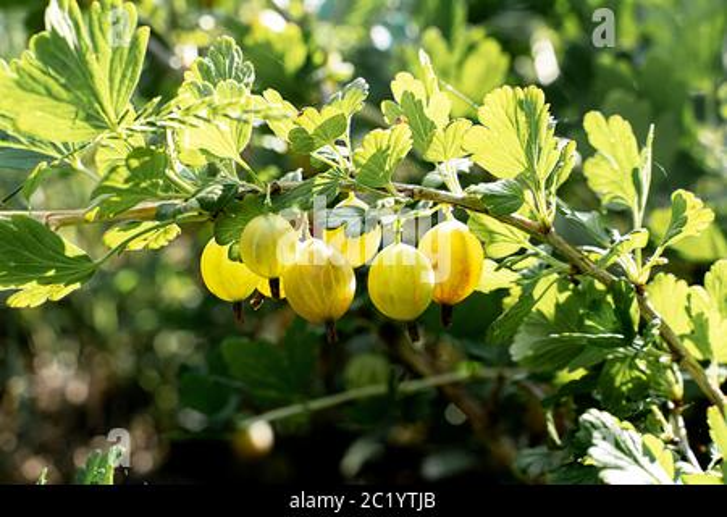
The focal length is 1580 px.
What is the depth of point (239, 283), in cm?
38.3
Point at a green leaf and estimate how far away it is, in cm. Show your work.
Location: (218, 102)
Edge pixels: (214, 155), (225, 36)
Apparent span = √((225 - 214)² + (155 - 36)²) = 120 px
True span ≈ 2.7 cm
Depth = focal length · true span / apparent span = 1580 · 2.7 / 120 = 35.5 cm
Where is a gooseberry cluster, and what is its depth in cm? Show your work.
Location: (336, 262)
Edge pixels: (201, 265), (482, 269)
Apparent span = √((482 - 201)² + (269 - 265)²) = 281 px
True span ≈ 6.6 cm
Depth = focal length · true span / apparent span = 1580 · 6.6 / 281 = 37.1 cm
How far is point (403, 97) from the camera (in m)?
0.37
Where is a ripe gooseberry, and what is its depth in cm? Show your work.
Location: (453, 264)
Edge pixels: (449, 322), (451, 220)
Apparent span = √((451 - 449)² + (322 - 220)²) = 102 px
True span ≈ 2.4 cm
Depth = focal length · true span / apparent span = 1580 · 2.4 / 102 = 37.2 cm
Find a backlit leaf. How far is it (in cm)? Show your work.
Location: (611, 159)
Edge pixels: (598, 112), (621, 205)
Apparent span = √((621 - 598)² + (205 - 112)²) = 96 px
True span ≈ 2.5 cm
Depth = focal length · true span / apparent span = 1580 · 2.5 / 96 = 41.1 cm
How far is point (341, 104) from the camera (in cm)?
36.2
